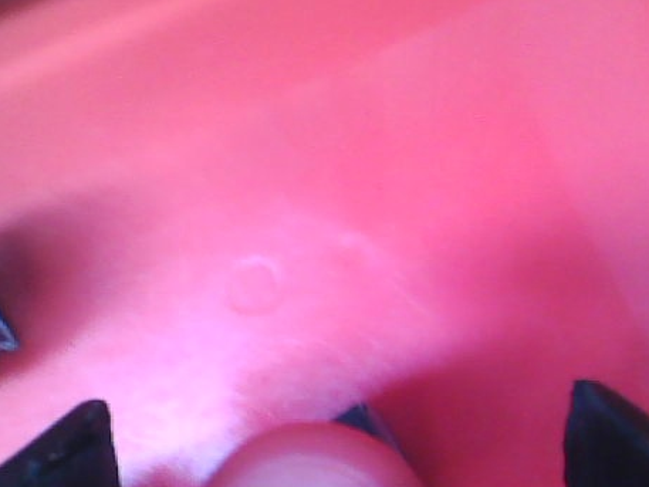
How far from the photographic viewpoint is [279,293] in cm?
17.7

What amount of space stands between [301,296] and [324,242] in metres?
0.015

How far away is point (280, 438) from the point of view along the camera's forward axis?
0.343 feet

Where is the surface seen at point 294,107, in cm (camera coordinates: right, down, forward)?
(-0.8, -3.6, 18.8)

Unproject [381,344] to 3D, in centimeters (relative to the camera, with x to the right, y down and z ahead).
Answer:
(1.4, 2.5, 17.1)

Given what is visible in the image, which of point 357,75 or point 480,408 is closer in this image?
point 480,408

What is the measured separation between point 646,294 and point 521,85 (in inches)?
2.39

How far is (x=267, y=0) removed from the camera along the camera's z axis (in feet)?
0.640

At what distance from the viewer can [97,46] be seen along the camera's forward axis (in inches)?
7.82

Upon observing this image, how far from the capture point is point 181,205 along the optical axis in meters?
0.186

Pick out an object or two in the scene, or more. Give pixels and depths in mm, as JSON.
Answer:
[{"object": "tray", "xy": [452, 145], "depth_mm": 180}]

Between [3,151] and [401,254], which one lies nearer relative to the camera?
[401,254]

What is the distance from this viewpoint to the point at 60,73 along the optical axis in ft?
0.651

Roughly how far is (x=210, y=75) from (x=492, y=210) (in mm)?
84

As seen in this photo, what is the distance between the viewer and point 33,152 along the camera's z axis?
194 millimetres

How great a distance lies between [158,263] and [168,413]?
3.8 centimetres

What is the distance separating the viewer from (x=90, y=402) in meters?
0.112
